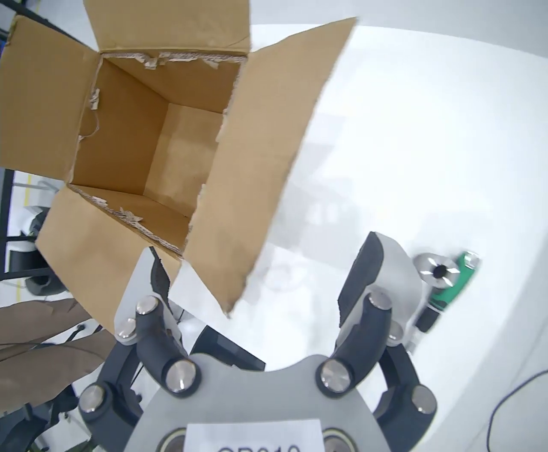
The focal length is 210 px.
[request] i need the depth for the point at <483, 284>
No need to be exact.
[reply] 262 millimeters.
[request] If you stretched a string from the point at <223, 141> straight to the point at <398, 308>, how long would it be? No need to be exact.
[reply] 205 millimeters.
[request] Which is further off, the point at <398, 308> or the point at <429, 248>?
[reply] The point at <429, 248>.
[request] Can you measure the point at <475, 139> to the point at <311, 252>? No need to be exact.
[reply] 280 millimeters.
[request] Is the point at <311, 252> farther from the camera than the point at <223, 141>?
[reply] Yes.
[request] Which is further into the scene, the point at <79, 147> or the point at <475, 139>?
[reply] The point at <79, 147>.
